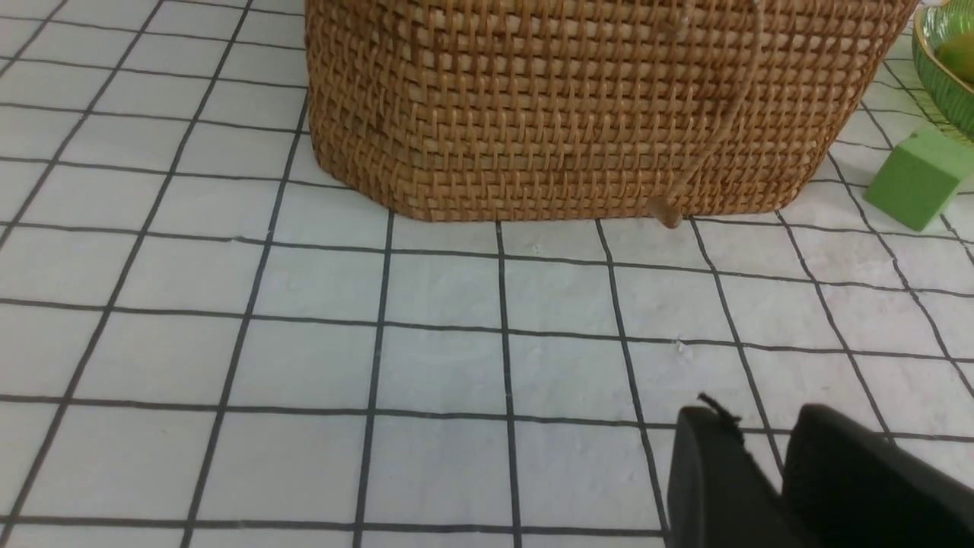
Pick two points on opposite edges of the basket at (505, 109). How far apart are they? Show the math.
Actual size ≈ 24.6 cm
Edges: (309, 113), (851, 113)
Size in pixels = 851 - 309 = 542 px
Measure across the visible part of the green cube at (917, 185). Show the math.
Actual size ≈ 4.9 cm
Edges: (896, 219), (949, 137)
Size in pixels = sqrt((949 - 896)^2 + (219 - 137)^2) = 98 px
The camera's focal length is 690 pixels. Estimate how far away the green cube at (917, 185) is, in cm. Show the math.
Distance from the camera = focal length * actual size / size in pixels = 690 * 4.9 / 98 = 34.5 cm
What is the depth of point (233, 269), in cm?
27.6
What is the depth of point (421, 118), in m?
0.27
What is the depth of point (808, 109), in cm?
30.7
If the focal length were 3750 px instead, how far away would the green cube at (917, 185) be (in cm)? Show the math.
Distance from the camera = focal length * actual size / size in pixels = 3750 * 4.9 / 98 = 187.5 cm
